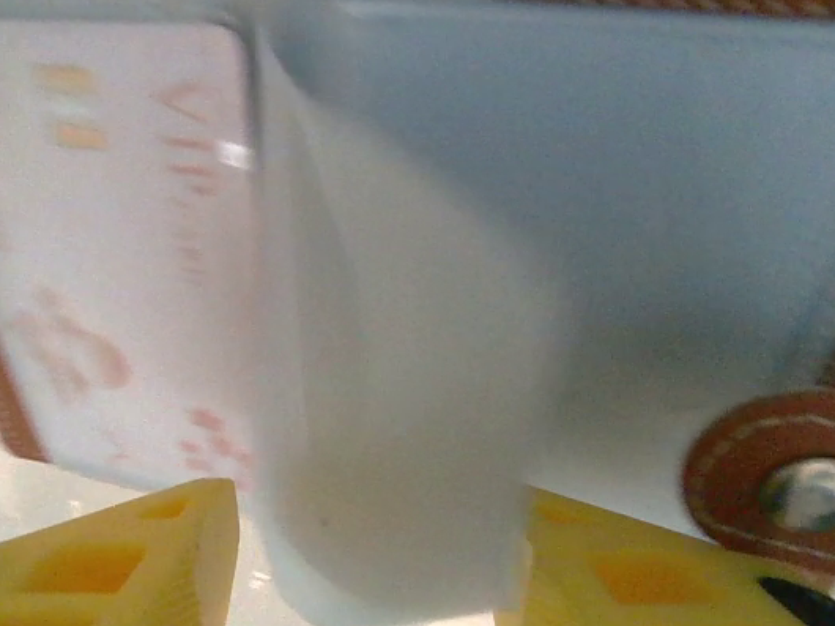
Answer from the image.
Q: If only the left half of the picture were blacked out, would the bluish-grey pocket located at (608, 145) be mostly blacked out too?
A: No.
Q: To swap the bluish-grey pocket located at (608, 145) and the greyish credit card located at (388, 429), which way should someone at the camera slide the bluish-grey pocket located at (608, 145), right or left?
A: Left.
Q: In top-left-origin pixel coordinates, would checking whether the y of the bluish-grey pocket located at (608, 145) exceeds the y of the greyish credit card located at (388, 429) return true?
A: No.
